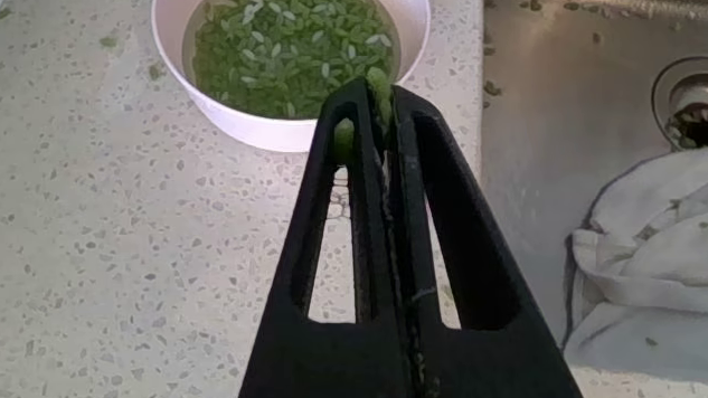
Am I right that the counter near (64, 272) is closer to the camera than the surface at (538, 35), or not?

Yes.

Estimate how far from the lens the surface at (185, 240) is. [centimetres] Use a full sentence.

The surface at (185, 240) has a depth from the camera of 32 centimetres.

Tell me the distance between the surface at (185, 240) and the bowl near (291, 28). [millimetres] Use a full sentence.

Between the surface at (185, 240) and the bowl near (291, 28), the distance is 106 millimetres.

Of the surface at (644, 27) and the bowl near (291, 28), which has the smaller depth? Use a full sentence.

The surface at (644, 27) and the bowl near (291, 28) differ in depth, and the closer of them is the bowl near (291, 28).

